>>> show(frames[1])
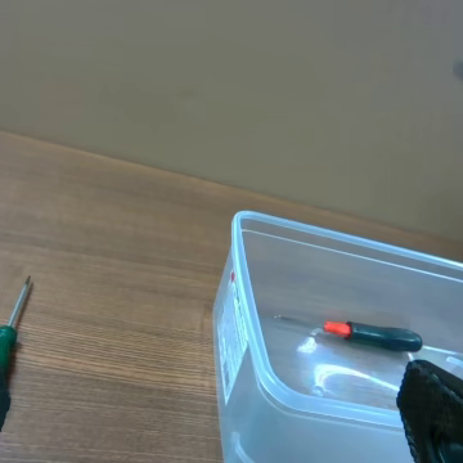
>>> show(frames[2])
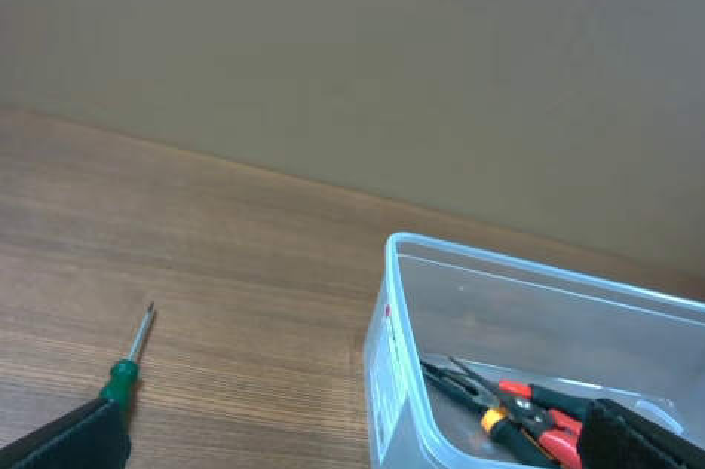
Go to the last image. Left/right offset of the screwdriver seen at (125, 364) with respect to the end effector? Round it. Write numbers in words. fourteen centimetres to the left
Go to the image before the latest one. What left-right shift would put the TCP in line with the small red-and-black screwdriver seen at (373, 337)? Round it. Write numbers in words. fifteen centimetres to the right
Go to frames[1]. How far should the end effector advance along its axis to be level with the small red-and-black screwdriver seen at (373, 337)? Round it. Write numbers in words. twenty-three centimetres
